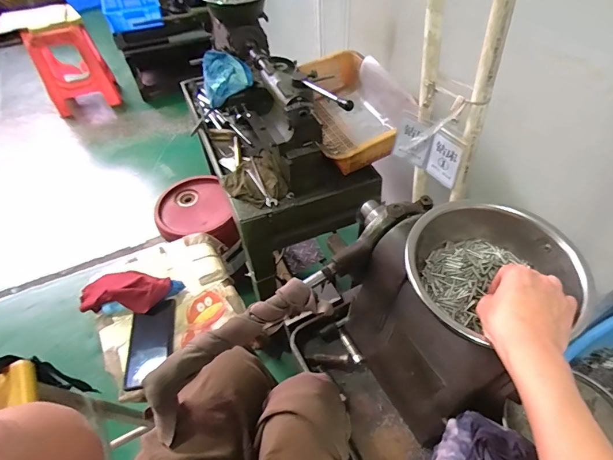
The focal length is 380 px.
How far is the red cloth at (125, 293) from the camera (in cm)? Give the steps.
Edges: (81, 291), (168, 292)
Real size ≈ 16.9 cm
Apparent size = √((168 − 81)² + (292 − 291)²) = 87 px
Distance from the camera = focal length × real size / apparent size = 380 × 16.9 / 87 = 73.8 cm
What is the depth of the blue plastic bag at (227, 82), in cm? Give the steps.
Edges: (215, 49), (215, 108)
Real size ≈ 14.0 cm
Apparent size = 108 − 49 = 59 px
Distance from the camera = focal length × real size / apparent size = 380 × 14.0 / 59 = 90.2 cm
